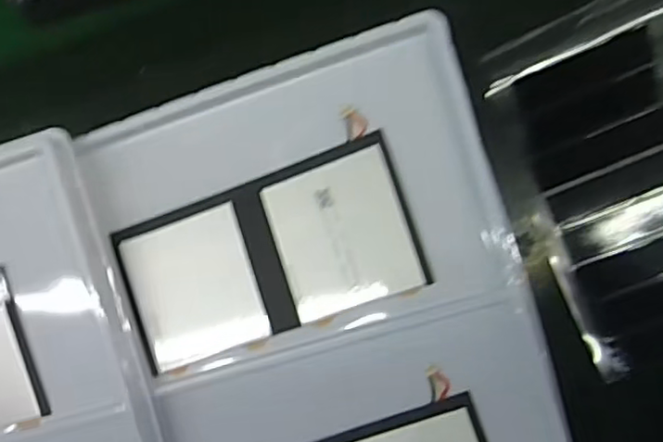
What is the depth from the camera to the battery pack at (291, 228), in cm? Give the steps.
Edges: (128, 288), (403, 193)
True span parallel to the image plane ~ 17.0 cm
Apparent span = sqrt((403 - 128)**2 + (288 - 193)**2) = 291 px
Focal length ~ 630 px
Distance = focal length * true span / apparent span = 630 * 17.0 / 291 = 36.8 cm
